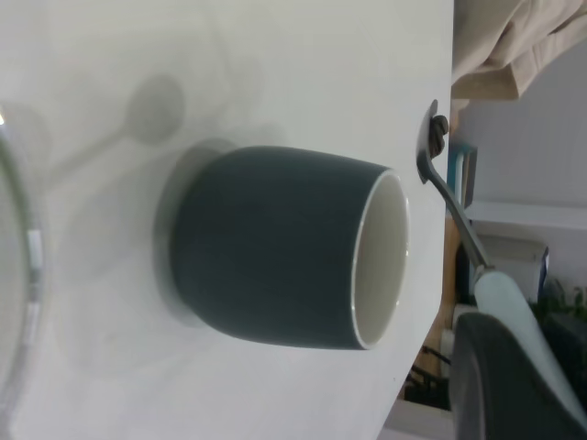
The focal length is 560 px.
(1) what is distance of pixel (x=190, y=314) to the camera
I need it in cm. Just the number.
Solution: 28.4
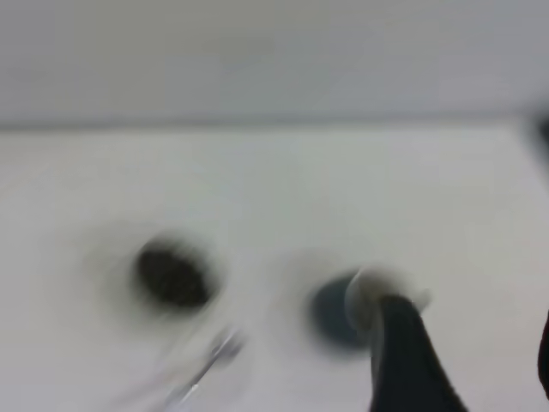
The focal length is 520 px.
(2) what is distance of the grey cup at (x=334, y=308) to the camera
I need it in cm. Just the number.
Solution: 61.3
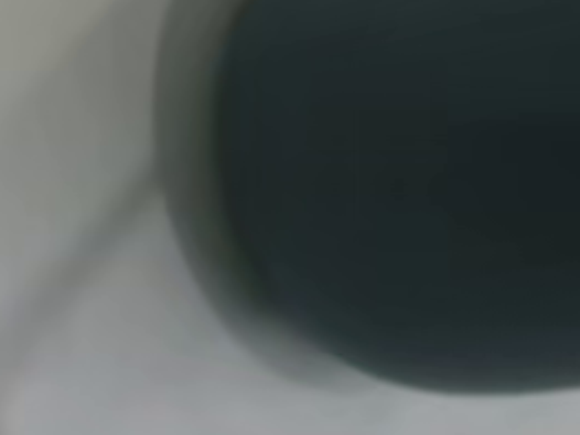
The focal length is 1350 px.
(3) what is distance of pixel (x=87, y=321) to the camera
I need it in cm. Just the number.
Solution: 22.5
